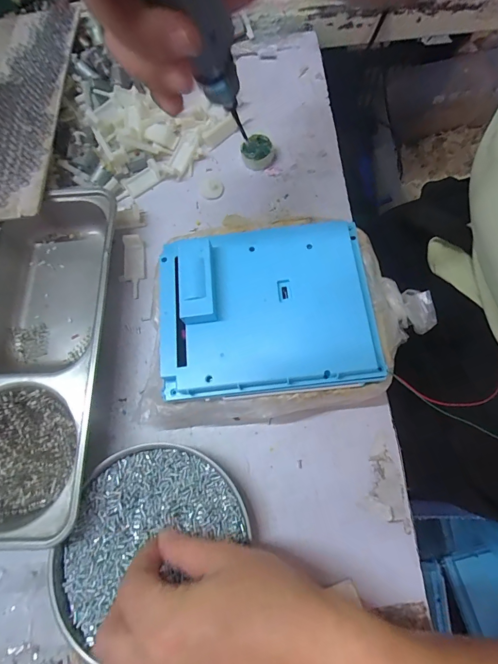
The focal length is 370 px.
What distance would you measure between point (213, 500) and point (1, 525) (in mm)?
147

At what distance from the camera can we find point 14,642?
275 millimetres

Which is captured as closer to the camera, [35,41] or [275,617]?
[275,617]

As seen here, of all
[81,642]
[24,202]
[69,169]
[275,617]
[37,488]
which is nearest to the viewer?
[275,617]

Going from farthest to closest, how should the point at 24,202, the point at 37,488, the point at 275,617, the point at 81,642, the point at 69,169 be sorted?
the point at 69,169 → the point at 24,202 → the point at 37,488 → the point at 81,642 → the point at 275,617

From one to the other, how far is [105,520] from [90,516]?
1.1cm

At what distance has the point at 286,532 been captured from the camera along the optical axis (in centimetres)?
28.1

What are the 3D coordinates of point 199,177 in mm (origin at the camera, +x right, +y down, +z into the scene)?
(-51, -162, 374)

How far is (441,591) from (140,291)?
1.963 feet

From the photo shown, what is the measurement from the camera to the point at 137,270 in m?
0.35

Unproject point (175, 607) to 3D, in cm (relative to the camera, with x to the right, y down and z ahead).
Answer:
(-3.6, 13.7, 19.3)

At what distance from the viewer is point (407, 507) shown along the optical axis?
27.8 centimetres

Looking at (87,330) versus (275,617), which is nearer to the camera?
(275,617)

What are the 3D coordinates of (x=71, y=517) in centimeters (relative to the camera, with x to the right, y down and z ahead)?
(-11.9, 12.4, 26.0)

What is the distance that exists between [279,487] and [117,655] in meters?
0.14

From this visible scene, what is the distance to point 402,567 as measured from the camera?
0.878ft

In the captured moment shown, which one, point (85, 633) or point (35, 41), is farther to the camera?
point (35, 41)

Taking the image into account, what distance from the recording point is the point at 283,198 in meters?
0.36

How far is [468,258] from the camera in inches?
12.99

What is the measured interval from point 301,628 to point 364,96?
107.1 centimetres

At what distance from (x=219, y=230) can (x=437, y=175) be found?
33.57 inches

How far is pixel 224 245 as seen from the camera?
28.3cm

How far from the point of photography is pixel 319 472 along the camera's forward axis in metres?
0.29
